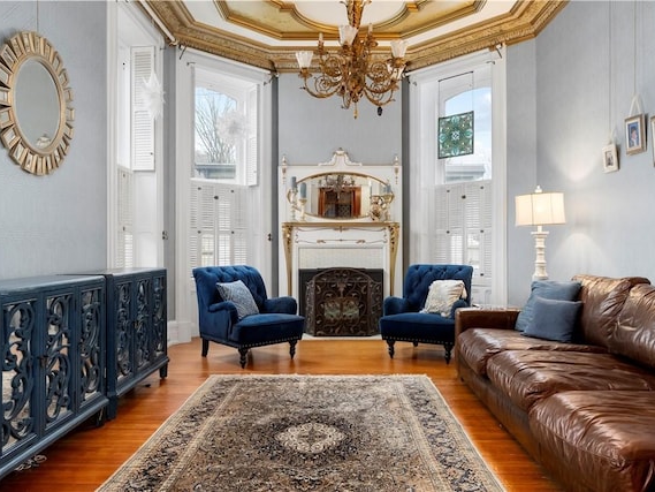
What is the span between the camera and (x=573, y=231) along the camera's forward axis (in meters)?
4.38

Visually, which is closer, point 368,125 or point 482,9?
point 482,9

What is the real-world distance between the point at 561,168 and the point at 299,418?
3681 millimetres

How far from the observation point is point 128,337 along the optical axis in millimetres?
3210

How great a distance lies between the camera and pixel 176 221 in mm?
5356

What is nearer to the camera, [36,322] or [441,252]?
[36,322]

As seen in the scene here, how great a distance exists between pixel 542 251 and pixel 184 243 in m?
3.98

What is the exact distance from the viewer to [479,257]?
5663 millimetres

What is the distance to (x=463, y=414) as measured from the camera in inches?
121

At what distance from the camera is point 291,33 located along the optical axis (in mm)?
5884

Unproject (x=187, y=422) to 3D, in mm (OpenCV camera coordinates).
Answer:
(-907, 1138, 2908)

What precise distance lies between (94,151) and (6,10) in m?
1.24

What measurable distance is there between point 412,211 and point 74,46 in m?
4.22

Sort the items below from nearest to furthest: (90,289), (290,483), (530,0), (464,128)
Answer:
(290,483)
(90,289)
(530,0)
(464,128)

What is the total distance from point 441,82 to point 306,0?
215 centimetres

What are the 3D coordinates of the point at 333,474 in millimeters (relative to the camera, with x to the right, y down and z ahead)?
(29, 1126, 2211)

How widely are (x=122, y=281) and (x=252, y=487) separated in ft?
5.70

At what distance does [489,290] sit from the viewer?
5529mm

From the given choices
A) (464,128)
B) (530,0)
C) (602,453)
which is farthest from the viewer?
(464,128)

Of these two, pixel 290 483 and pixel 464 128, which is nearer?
pixel 290 483

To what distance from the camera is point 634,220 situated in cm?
338

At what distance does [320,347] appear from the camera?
16.9ft

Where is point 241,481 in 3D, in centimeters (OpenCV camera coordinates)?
(-41, 112, 215)
